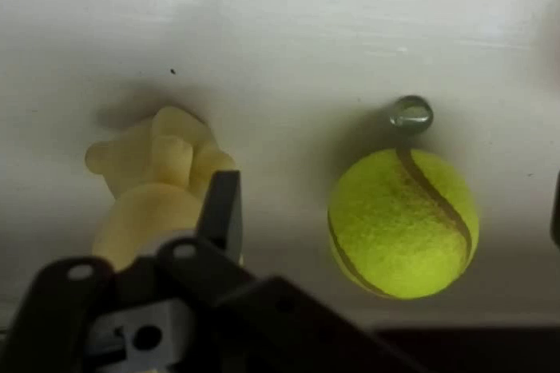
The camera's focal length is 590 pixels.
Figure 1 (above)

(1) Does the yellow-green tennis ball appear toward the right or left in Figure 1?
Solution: Right.
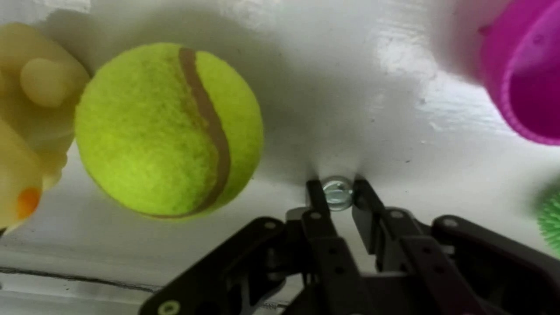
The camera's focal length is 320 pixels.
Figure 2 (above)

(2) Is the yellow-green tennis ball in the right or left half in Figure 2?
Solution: Left.
